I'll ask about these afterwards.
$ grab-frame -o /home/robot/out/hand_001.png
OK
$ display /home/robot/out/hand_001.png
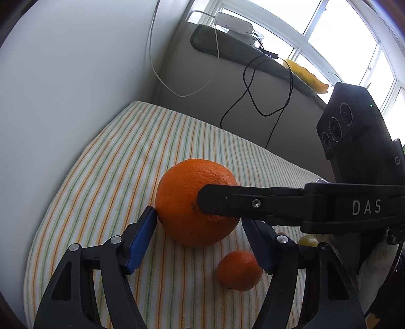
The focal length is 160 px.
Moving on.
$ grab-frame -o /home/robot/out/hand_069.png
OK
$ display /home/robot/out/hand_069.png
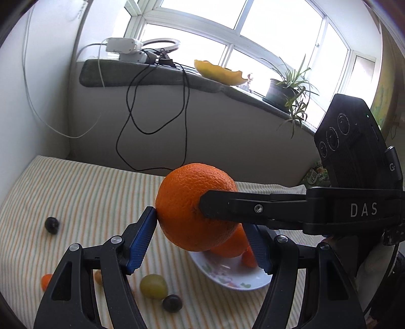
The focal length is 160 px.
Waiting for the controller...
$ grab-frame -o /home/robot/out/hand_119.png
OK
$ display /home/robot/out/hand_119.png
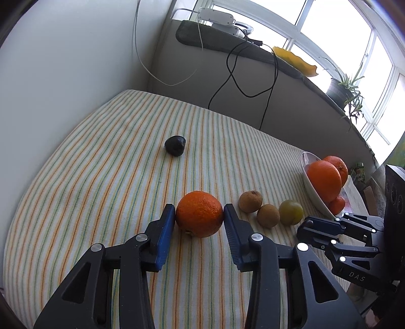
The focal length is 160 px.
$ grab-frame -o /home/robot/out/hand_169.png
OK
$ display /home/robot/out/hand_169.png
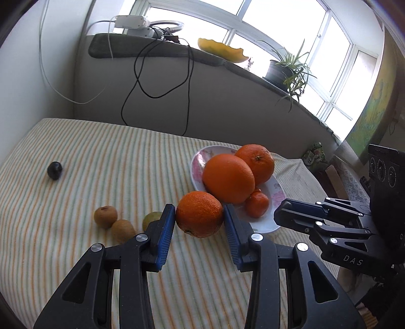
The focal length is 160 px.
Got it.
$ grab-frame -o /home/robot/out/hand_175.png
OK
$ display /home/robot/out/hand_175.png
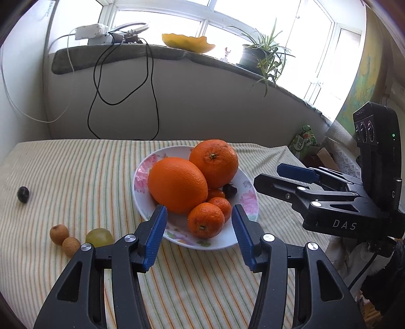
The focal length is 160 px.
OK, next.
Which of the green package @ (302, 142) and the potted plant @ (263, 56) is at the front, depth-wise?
The potted plant
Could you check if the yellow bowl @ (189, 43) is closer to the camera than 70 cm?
Yes
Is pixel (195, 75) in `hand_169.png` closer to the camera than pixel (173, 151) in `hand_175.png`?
No
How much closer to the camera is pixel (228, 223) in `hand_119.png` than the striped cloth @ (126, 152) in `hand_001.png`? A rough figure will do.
7 cm
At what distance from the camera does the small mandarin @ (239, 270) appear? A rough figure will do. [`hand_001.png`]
Approximately 9 cm
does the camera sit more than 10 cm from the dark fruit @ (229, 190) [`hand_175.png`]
Yes
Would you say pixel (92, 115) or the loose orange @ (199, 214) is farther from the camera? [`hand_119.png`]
Pixel (92, 115)
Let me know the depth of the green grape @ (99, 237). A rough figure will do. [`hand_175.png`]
Approximately 12 cm
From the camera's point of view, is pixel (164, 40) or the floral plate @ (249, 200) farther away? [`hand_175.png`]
Pixel (164, 40)
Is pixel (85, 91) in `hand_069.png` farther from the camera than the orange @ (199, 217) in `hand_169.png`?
Yes
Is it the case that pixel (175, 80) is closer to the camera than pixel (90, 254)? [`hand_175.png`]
No
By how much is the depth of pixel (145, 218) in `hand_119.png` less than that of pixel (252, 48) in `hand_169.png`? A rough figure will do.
85 cm
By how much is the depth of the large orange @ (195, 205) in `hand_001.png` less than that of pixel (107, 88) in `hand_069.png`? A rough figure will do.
23 cm
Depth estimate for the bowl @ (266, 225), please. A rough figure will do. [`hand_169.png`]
Approximately 19 cm
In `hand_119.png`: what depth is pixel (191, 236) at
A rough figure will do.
Approximately 12 cm
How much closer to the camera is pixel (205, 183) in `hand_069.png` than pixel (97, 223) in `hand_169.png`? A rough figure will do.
2 cm
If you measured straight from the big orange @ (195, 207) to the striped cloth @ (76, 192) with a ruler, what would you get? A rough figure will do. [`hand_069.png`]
Approximately 23 cm
